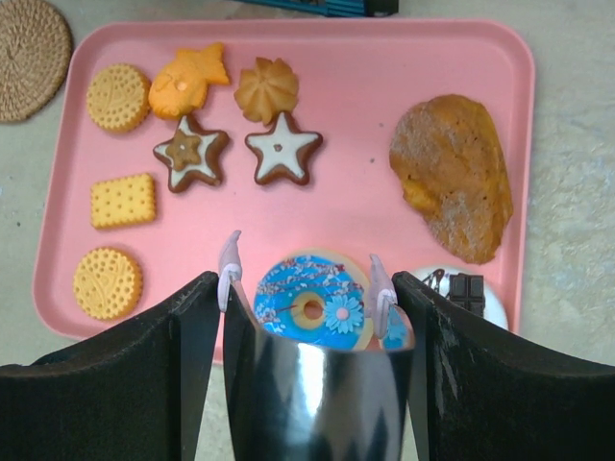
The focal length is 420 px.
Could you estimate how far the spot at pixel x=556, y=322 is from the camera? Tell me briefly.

The spot at pixel x=556, y=322 lies at roughly 8.9 inches from the camera.

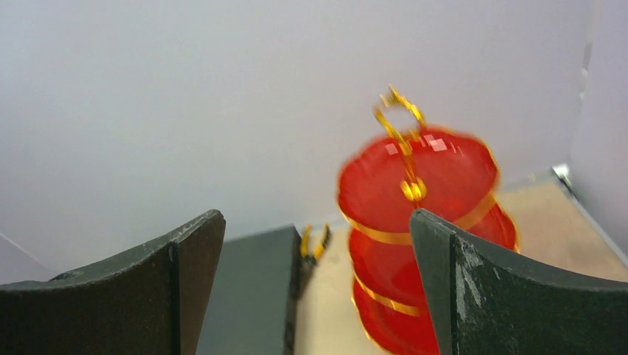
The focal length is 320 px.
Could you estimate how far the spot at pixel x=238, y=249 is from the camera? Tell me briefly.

The spot at pixel x=238, y=249 lies at roughly 24.8 inches from the camera.

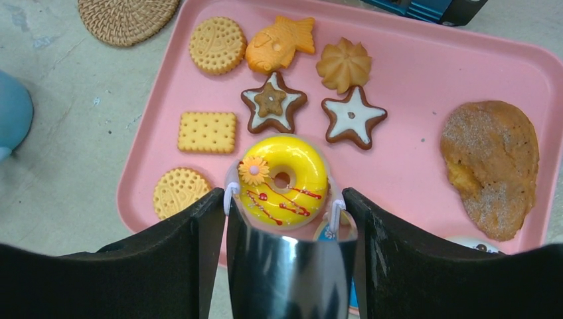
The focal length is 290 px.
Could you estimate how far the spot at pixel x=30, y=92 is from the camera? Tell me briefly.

The spot at pixel x=30, y=92 lies at roughly 10.4 inches from the camera.

